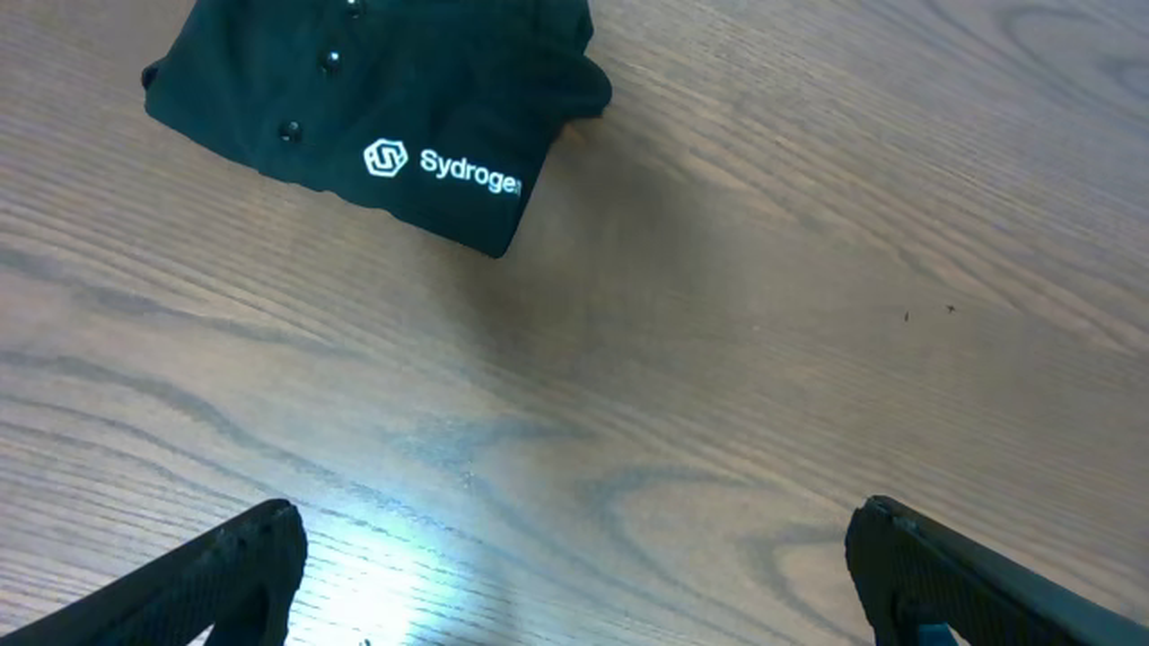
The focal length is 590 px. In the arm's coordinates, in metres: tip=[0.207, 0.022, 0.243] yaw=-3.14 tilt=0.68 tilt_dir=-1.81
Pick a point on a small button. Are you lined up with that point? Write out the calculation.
Small button: pixel (289, 131)
Going straight down, the gripper lands at: (491, 466)
Error right in the picture ≈ -0.117 m
Error up in the picture ≈ 0.175 m
Picture right, in the arm's axes = (cos(yaw), sin(yaw)) = (cos(-3.14), sin(-3.14)) = (-1.000, -0.002)
Picture up, in the arm's axes = (-sin(yaw), cos(yaw)) = (0.002, -1.000)
Move = error right × picture right + error up × picture up = -0.117 × (-1.000, -0.002) + 0.175 × (0.002, -1.000) = (0.117, -0.175) m
Goal = tip + move = (0.207, 0.022) + (0.117, -0.175) = (0.324, -0.153) m
Distance to move = √(0.117² + (-0.175)²) = 0.211 m
Lined up (within 0.02 m)? 0.211 ≥ 0.02, so no
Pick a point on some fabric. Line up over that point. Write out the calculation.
Fabric: pixel (392, 101)
Going straight down, the gripper lands at: (491, 466)
Error right in the picture ≈ -0.066 m
Error up in the picture ≈ 0.200 m
Picture right, in the arm's axes = (cos(yaw), sin(yaw)) = (cos(-3.14), sin(-3.14)) = (-1.000, -0.002)
Picture up, in the arm's axes = (-sin(yaw), cos(yaw)) = (0.002, -1.000)
Move = error right × picture right + error up × picture up = -0.066 × (-1.000, -0.002) + 0.200 × (0.002, -1.000) = (0.066, -0.200) m
Goal = tip + move = (0.207, 0.022) + (0.066, -0.200) = (0.273, -0.178) m
Distance to move = √(0.066² + (-0.200)²) = 0.211 m
Lined up before the move (within 0.02 m)? 0.211 ≥ 0.02, so no
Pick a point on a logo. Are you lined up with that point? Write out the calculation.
Logo: pixel (385, 155)
Going straight down, the gripper lands at: (491, 466)
Error right in the picture ≈ -0.067 m
Error up in the picture ≈ 0.167 m
Picture right, in the arm's axes = (cos(yaw), sin(yaw)) = (cos(-3.14), sin(-3.14)) = (-1.000, -0.002)
Picture up, in the arm's axes = (-sin(yaw), cos(yaw)) = (0.002, -1.000)
Move = error right × picture right + error up × picture up = -0.067 × (-1.000, -0.002) + 0.167 × (0.002, -1.000) = (0.067, -0.167) m
Goal = tip + move = (0.207, 0.022) + (0.067, -0.167) = (0.274, -0.145) m
Distance to move = √(0.067² + (-0.167)²) = 0.180 m
Lined up (within 0.02 m)? 0.180 ≥ 0.02, so no
